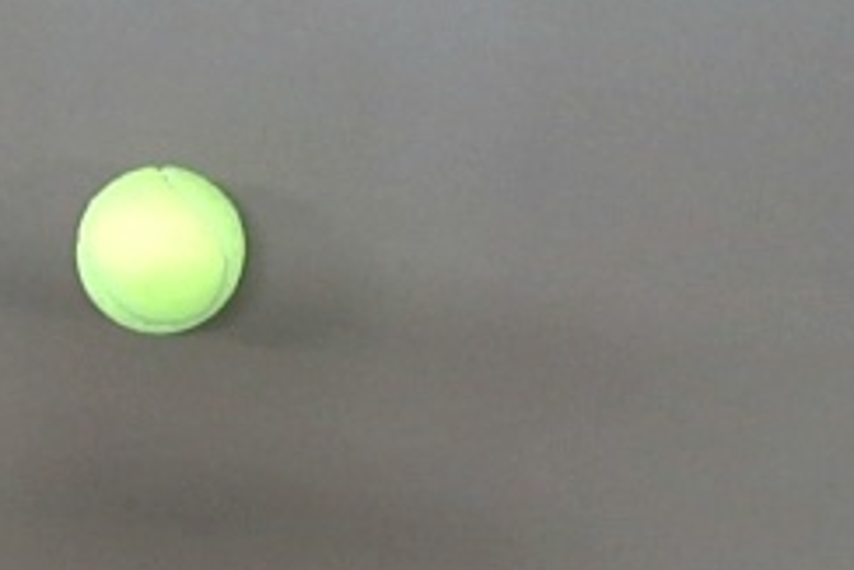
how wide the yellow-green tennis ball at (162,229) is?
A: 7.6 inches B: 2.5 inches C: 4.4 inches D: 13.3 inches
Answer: B
